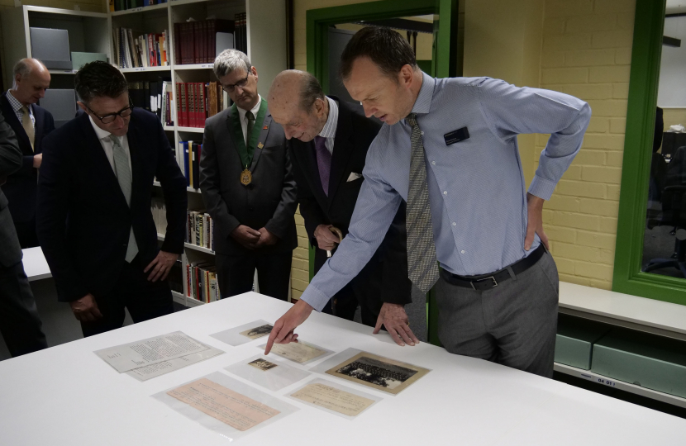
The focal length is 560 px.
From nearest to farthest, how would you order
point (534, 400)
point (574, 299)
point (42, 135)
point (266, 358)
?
point (534, 400), point (266, 358), point (574, 299), point (42, 135)

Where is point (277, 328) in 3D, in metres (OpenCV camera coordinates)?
(-0.19, 0.31, 1.63)

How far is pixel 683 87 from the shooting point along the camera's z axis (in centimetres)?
282

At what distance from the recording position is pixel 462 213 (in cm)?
157

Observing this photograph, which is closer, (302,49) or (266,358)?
(266,358)

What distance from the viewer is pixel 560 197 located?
126 inches

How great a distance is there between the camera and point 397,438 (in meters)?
1.19

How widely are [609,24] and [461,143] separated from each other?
6.21 feet

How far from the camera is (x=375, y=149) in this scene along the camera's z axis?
1729 millimetres

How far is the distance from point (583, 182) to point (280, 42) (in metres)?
2.28

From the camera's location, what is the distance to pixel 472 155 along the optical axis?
154cm

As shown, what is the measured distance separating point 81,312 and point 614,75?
9.31 feet

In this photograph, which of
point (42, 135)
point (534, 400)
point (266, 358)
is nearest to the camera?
point (534, 400)

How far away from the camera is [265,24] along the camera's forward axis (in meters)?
3.88

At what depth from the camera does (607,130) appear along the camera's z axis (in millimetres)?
2986

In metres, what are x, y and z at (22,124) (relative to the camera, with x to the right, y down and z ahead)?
(-2.20, -0.68, 3.82)

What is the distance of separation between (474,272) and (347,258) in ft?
1.28

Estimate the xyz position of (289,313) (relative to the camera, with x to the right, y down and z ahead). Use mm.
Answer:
(-160, 271, 1665)

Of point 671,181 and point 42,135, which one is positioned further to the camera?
point 42,135

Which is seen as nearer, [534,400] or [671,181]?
[534,400]

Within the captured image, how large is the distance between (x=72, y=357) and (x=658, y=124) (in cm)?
290

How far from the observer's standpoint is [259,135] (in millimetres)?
2959

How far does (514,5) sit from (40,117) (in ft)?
10.5
